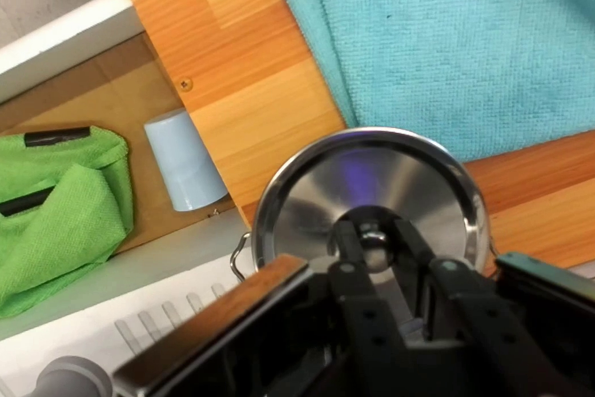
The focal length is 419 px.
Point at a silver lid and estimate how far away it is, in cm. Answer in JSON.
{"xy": [363, 174], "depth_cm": 17.3}
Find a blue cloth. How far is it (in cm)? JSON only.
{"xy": [491, 73], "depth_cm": 21.0}
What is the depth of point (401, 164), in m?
0.172
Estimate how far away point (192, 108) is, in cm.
22.7
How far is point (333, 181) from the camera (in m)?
0.174
